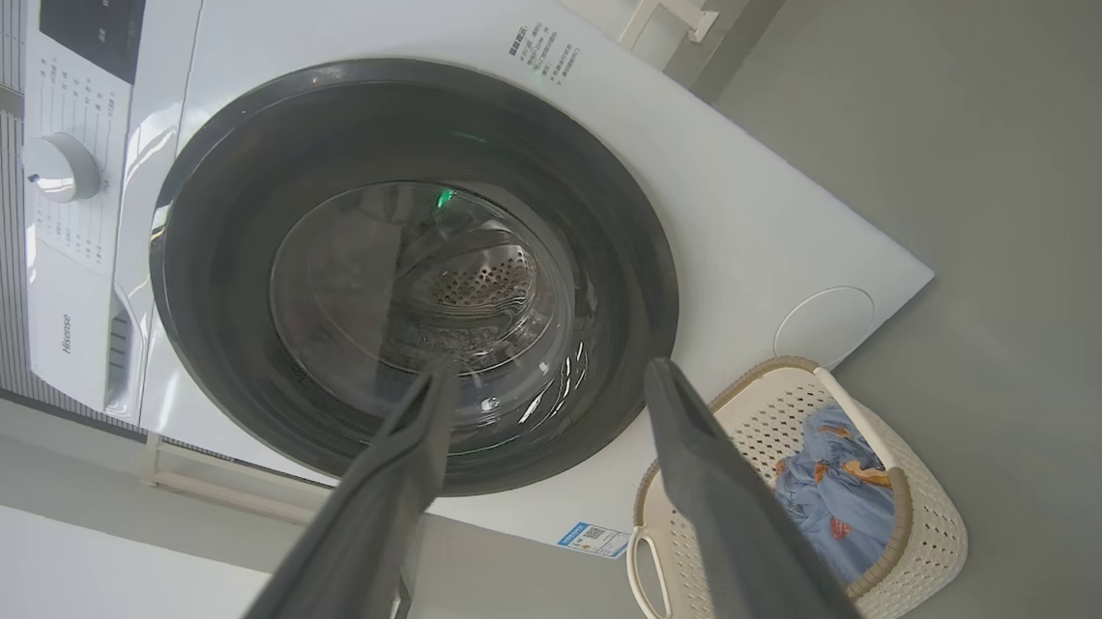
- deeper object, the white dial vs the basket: the basket
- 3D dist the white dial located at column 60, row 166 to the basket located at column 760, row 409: 67.4 cm
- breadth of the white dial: 5.6 cm
